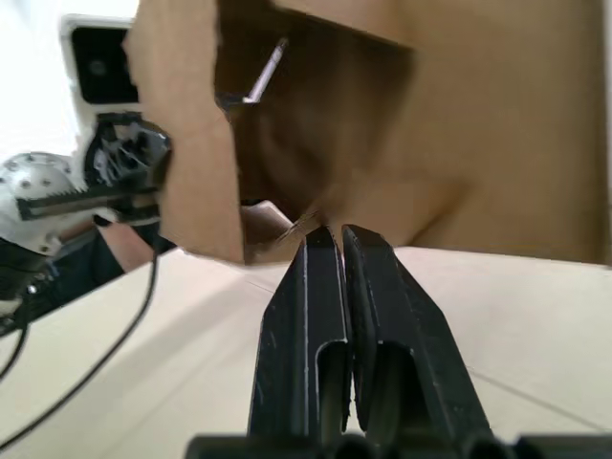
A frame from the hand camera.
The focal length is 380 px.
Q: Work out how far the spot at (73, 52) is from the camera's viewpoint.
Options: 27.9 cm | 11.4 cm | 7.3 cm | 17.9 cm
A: 17.9 cm
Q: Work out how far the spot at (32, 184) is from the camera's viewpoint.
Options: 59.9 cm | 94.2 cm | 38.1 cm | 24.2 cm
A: 24.2 cm
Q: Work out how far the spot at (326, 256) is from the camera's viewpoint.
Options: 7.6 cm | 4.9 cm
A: 7.6 cm
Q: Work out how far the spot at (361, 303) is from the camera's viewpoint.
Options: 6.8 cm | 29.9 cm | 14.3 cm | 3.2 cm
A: 6.8 cm
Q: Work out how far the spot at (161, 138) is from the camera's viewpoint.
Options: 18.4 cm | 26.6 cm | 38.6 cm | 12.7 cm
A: 12.7 cm
